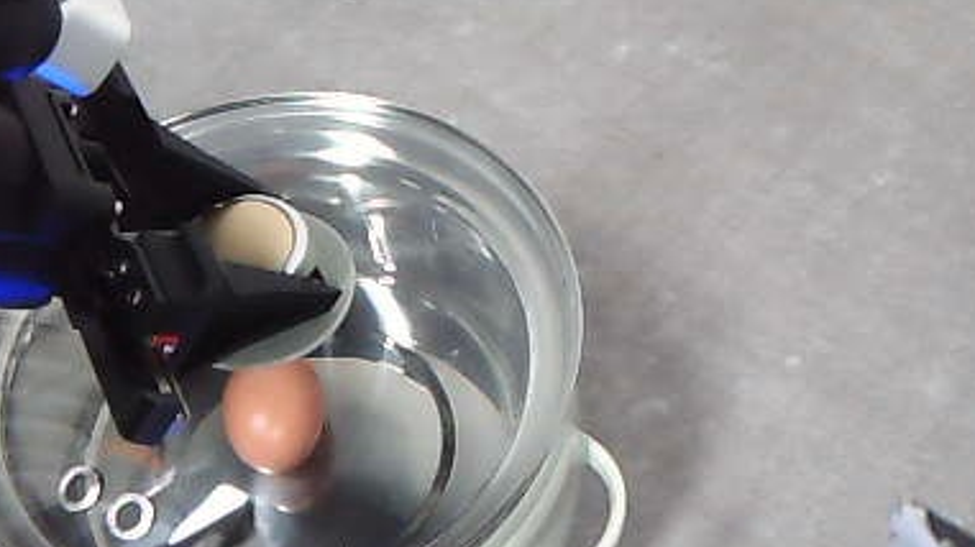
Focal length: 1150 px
<question>If this photo were printed on thin paper and held up to a light, would the lid look to the left or right of the brown egg near (272, 412) when seen from the back?</question>
<answer>left</answer>
<question>From the camera's view, which side of the lid should you push, left or right, to slide it away from the brown egg near (272, 412)?</question>
<answer>left</answer>
